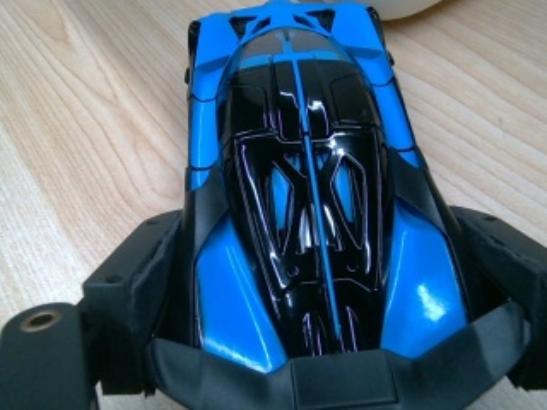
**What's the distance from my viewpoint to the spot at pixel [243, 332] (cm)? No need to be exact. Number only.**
6

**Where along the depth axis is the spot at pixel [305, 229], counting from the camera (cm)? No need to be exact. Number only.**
7

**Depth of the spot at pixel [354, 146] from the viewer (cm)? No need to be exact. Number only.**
8

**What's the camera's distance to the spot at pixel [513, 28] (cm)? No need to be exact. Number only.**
16

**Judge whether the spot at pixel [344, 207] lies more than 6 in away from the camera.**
no

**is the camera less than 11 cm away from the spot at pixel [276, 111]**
yes

